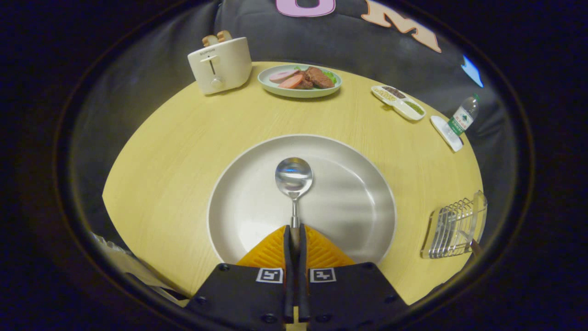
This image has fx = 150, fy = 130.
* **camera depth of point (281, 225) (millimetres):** 161
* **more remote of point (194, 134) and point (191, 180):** point (194, 134)
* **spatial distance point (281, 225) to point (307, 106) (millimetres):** 257
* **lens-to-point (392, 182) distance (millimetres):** 204
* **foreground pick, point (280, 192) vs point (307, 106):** point (280, 192)
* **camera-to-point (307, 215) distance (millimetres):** 169
